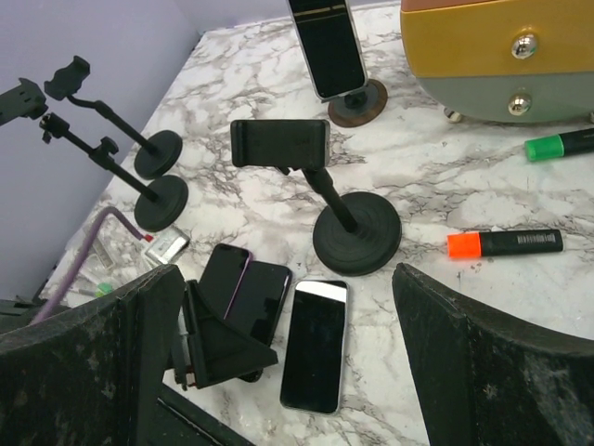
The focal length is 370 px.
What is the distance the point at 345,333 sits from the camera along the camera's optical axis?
40.9cm

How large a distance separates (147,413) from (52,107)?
0.79 meters

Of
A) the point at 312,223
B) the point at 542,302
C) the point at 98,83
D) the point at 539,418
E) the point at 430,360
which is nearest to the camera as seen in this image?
the point at 539,418

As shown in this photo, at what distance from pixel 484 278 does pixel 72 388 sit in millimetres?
386

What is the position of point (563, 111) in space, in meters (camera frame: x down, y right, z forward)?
(-0.120, 0.279, 0.380)

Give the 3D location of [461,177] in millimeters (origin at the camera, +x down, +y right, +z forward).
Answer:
(-59, 196, 439)

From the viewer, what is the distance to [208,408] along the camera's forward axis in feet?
1.46

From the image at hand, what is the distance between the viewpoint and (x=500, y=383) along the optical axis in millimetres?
69

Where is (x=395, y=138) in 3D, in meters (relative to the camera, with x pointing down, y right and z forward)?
(-0.121, 0.133, 0.505)

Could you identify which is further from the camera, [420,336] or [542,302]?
[542,302]

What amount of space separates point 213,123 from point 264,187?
22.3 centimetres

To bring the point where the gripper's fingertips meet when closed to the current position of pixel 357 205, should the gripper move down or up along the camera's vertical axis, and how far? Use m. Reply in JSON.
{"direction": "up", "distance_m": 0.045}

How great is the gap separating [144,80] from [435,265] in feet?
2.57

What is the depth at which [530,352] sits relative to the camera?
61 millimetres

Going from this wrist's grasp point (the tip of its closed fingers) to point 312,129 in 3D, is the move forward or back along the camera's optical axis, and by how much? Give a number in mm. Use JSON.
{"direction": "forward", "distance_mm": 119}

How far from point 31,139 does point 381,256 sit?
2.277 feet

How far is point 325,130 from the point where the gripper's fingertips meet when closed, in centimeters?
15.3

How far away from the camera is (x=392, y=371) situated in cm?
37.6

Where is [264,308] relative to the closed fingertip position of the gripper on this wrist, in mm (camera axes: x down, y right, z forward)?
(85, -38, 314)

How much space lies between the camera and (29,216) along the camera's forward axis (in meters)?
0.71

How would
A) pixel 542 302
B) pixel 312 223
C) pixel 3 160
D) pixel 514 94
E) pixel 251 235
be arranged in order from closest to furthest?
1. pixel 542 302
2. pixel 514 94
3. pixel 312 223
4. pixel 251 235
5. pixel 3 160

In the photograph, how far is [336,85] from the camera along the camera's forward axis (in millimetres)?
500

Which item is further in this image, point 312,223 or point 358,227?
point 312,223

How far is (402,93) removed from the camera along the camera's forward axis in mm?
537

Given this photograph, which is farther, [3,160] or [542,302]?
[3,160]

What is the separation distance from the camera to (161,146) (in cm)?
71.8

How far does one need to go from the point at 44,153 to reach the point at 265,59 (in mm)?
478
